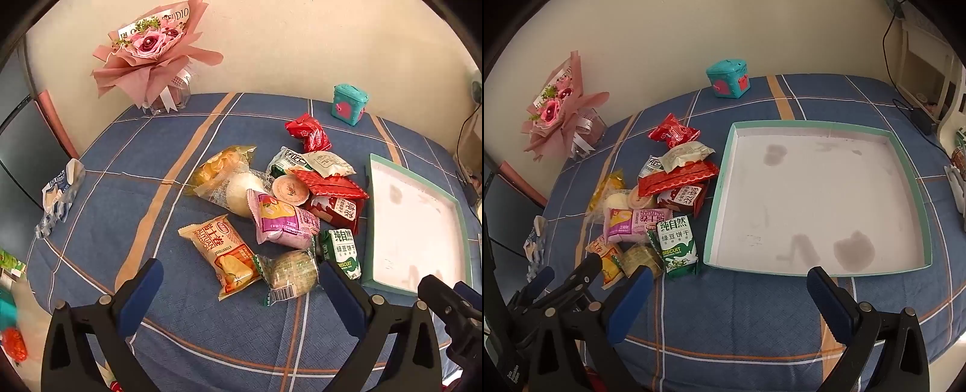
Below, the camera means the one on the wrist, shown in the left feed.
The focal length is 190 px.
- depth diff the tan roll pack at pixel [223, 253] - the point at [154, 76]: -12.9 cm
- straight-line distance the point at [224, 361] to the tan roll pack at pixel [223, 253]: 12.5 cm
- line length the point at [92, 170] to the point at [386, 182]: 65.5 cm
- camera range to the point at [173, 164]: 32.1 cm
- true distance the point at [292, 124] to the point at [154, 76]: 33.2 cm
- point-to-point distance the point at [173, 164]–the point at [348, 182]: 30.1 cm
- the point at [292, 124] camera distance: 29.4 cm
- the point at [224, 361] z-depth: 14.9 cm
